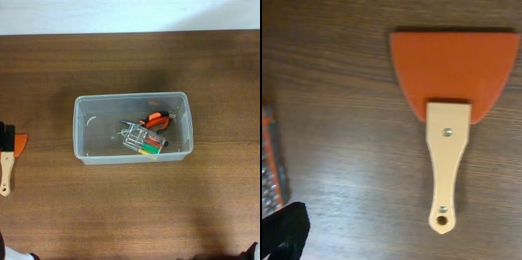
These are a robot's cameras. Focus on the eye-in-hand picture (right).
The orange scraper at pixel (x=453, y=72) — how far ahead of the fingertips along the approach axis? Answer in a sentence.
Along where the gripper points, the separation between its tips and the orange scraper at pixel (x=453, y=72) is 4.5in.
If I want the fingers aimed exactly at the orange scraper at pixel (x=453, y=72), how do I shift them without going forward? Answer in a sentence.
The horizontal and vertical correction to target the orange scraper at pixel (x=453, y=72) is 1.0in to the right and 1.3in up.
